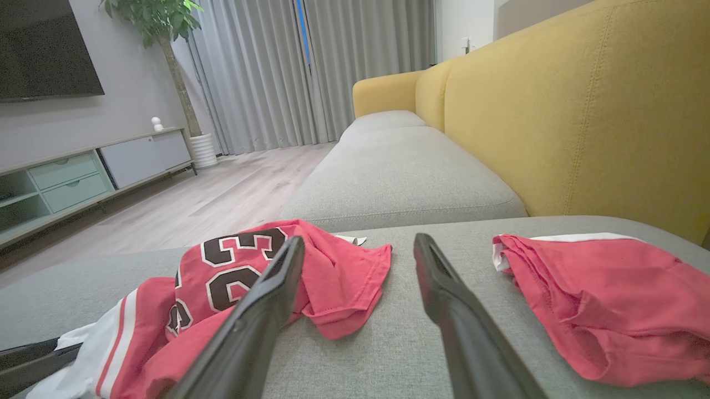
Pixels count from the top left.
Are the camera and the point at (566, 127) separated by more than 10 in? yes
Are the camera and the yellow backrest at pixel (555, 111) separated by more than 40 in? no
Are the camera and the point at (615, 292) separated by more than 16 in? no
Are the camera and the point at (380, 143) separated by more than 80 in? no
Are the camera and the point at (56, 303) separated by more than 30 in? no
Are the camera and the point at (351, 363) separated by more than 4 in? yes
